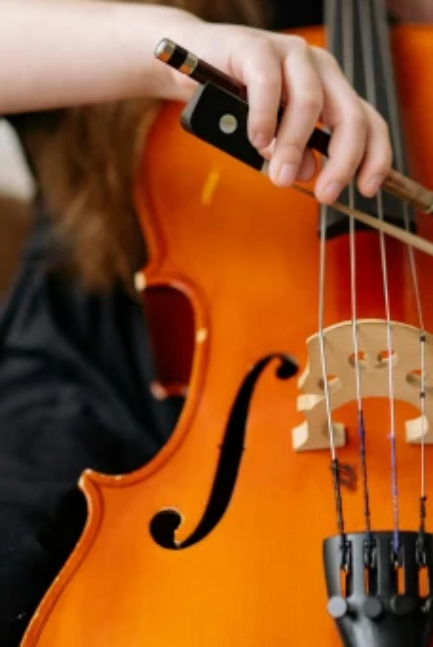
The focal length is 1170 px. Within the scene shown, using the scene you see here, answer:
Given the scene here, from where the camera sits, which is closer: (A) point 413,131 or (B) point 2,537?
(B) point 2,537

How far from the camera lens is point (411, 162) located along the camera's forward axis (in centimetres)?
68

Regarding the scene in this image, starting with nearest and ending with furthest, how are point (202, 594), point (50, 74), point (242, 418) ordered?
point (202, 594) < point (242, 418) < point (50, 74)

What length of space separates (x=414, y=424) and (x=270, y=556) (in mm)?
88

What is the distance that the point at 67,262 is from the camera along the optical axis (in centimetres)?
79

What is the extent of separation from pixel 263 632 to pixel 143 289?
251 millimetres

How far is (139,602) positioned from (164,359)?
26 cm

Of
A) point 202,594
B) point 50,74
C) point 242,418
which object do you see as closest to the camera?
point 202,594

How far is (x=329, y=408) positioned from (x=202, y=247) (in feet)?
0.57

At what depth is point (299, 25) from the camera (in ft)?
3.02

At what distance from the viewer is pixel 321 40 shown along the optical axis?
73 cm

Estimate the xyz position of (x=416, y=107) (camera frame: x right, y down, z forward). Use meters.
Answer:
(0.12, -0.13, 0.71)

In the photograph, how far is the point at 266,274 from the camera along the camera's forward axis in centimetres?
60

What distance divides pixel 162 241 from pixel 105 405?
0.41ft

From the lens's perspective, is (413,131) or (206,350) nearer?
(206,350)

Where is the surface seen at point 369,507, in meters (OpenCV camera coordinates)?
(0.06, 0.07, 0.46)

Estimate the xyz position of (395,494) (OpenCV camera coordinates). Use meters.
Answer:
(0.07, 0.07, 0.46)

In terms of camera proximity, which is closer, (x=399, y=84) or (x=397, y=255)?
(x=397, y=255)

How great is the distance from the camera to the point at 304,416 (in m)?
0.50

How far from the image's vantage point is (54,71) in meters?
0.64

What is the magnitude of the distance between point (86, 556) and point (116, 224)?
33 centimetres

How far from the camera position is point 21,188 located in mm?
1334

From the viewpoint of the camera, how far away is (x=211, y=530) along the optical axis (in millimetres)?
481
